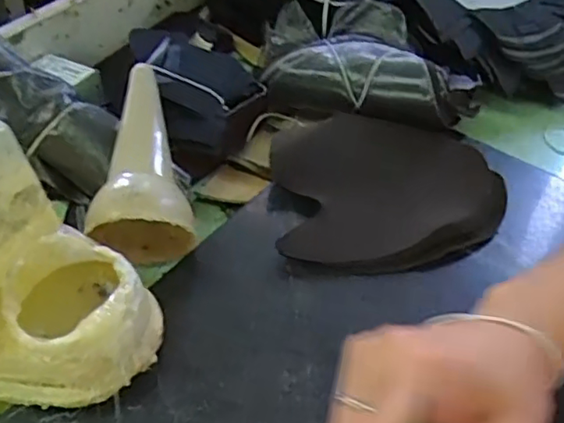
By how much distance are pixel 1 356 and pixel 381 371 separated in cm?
20.2

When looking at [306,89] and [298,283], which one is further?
[306,89]

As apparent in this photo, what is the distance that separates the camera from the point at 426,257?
415mm

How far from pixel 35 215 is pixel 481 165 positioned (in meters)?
0.33

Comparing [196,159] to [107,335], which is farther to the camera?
[196,159]

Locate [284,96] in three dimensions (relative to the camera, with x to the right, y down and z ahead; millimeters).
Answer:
(2, -104, 543)

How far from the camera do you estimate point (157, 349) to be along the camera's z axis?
0.35 metres

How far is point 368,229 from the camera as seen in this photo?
424 mm

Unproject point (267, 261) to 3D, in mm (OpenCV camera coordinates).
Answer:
(-10, 34, 416)

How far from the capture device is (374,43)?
0.53m

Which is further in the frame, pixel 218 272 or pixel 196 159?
pixel 196 159

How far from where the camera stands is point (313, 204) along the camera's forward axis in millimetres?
445

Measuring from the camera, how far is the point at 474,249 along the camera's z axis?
0.43 metres

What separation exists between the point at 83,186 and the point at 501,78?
1.244ft

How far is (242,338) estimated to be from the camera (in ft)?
1.21

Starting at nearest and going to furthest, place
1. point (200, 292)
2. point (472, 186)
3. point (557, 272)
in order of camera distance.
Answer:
point (557, 272)
point (200, 292)
point (472, 186)

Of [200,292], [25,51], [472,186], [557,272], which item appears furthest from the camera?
[25,51]

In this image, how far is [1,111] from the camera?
0.45 m

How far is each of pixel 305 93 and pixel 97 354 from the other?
305 millimetres

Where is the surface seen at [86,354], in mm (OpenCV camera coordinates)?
(-100, 74, 311)

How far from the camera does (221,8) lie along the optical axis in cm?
64.4

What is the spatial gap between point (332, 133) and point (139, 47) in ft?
0.60

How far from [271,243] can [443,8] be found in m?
0.31
